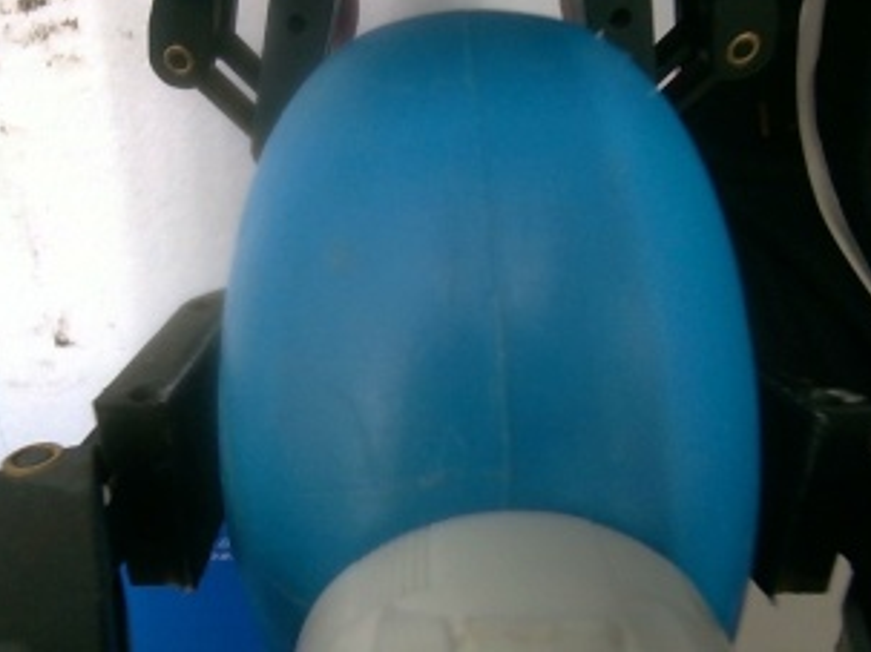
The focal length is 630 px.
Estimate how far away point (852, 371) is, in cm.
35.5
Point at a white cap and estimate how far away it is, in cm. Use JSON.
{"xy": [515, 590], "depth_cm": 5.3}
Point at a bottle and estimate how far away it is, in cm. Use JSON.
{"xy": [487, 320], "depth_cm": 6.2}
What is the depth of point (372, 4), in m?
0.23
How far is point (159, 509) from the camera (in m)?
0.07
